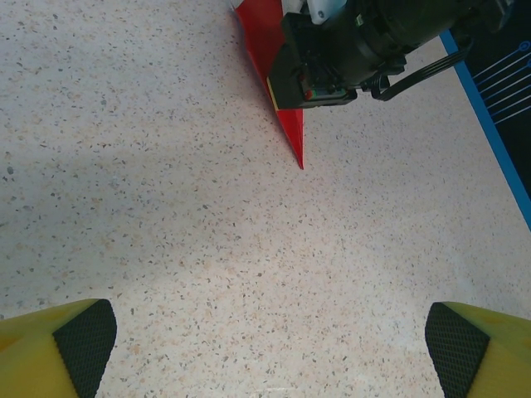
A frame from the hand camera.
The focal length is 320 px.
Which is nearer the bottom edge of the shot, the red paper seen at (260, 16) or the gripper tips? the gripper tips
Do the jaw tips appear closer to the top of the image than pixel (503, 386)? yes
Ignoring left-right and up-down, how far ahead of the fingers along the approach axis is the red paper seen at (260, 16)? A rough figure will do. 32 cm
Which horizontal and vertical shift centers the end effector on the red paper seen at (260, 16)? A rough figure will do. left 1 cm; up 9 cm
